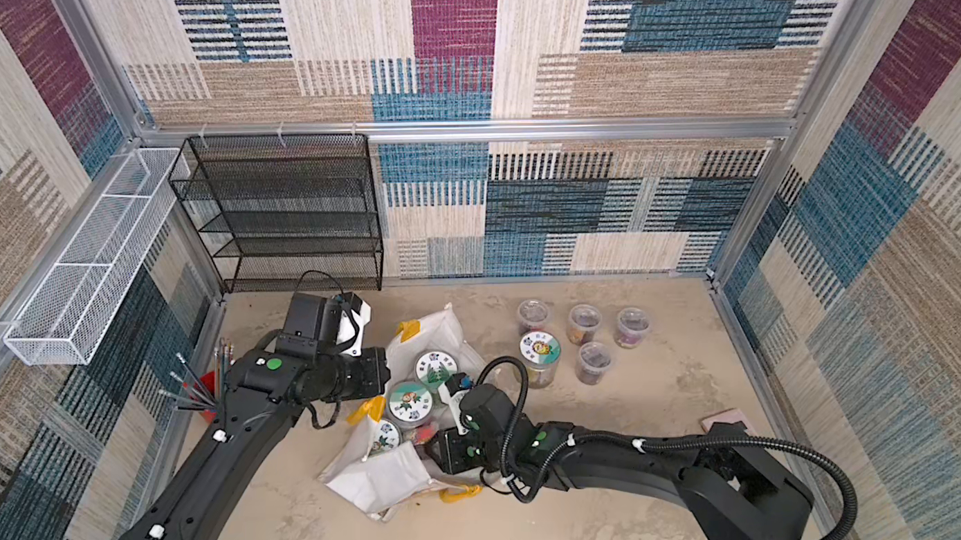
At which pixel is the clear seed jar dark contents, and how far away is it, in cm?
(632, 323), 107.6 cm
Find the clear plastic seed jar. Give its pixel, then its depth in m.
(535, 312), 1.101 m
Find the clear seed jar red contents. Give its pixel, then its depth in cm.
(584, 317), 108.6 cm
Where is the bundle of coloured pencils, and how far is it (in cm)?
(223, 351), 91.0 cm
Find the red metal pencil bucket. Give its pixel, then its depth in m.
(208, 380), 0.935 m
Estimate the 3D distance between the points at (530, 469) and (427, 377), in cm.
33.9
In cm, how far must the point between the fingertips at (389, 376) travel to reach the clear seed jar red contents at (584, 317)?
47.8
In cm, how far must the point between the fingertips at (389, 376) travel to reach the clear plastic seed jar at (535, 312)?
41.9
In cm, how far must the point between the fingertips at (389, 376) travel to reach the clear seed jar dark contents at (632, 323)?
54.8
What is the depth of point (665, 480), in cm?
51.5
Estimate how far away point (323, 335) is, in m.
0.62
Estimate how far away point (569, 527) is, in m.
0.88
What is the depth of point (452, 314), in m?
0.85
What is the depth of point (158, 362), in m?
1.03
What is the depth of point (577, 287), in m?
1.23
